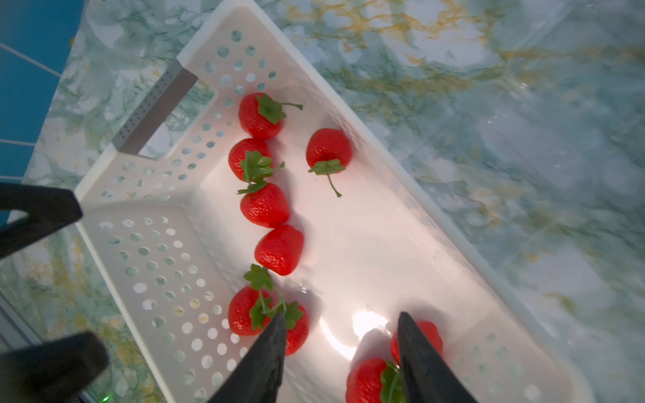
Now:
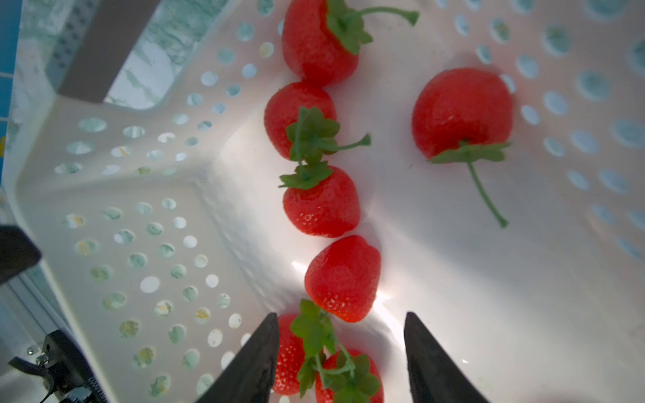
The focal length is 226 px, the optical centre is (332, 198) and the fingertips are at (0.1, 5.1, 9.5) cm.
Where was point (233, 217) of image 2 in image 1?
[209, 226]
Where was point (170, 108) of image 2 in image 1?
[172, 156]
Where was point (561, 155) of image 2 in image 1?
[383, 173]
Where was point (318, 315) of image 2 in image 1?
[262, 270]
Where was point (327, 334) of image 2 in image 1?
[267, 282]
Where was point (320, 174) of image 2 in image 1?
[260, 186]
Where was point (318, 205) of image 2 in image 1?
[259, 204]
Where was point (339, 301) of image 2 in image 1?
[273, 260]
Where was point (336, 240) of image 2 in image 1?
[274, 229]
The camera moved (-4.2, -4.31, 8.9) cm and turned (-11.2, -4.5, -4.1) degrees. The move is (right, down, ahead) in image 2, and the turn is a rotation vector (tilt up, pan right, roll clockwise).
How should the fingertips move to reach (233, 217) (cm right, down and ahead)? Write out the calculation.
Match in image 1: (209, 226)
Lens distortion: small
Corrected for the turn = (209, 226) rotated by (11.2, 4.5, 4.1) degrees = (231, 174)
Disparity in y = 174 - 217 = -43 px
Pixels from centre = 174 - 198 = -24 px
Depth = (focal length * move down - pixels from centre * move ahead) / disparity = (226 * (-4.31) - (-24) * 8.9) / (-43) = (-974.06 - (-213.6)) / (-43) = -760.46 / (-43) = 17.7 cm
Right of the camera = (x - centre x) * depth / focal length = (233 - 332) * 17.7 / 226 = -7.8 cm
Down from the camera = (y - centre y) * depth / focal length = (217 - 198) * 17.7 / 226 = 1.5 cm
Offset = (right, down, depth) - fingertips = (-7.8, 1.5, 17.7) - (0.1, 5.1, 9.5) = (-7.9, -3.6, 8.2) cm
Between the fingers? no
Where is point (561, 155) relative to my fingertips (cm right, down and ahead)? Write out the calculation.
Match in image 1: (383, 173)
Lens distortion: small
Corrected for the turn = (383, 173) rotated by (11.2, 4.5, 4.1) degrees = (408, 130)
Disparity in x = 408 - 561 = -153 px
Pixels from centre = 408 - 332 = 76 px
Depth = (focal length * move right - pixels from centre * move ahead) / disparity = (226 * (-4.2) - 76 * 8.9) / (-153) = (-949.2 - 676.4) / (-153) = -1625.6 / (-153) = 10.6 cm
Right of the camera ~ 10.8 cm
Down from the camera ~ -1.8 cm
Offset = (right, down, depth) - fingertips = (10.8, -1.8, 10.6) - (0.1, 5.1, 9.5) = (10.7, -6.9, 1.1) cm
Between the fingers? no
